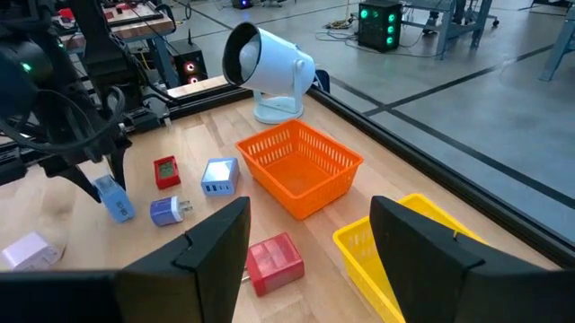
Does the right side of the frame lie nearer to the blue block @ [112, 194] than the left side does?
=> No
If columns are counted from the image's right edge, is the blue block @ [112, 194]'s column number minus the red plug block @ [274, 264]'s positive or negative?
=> Positive
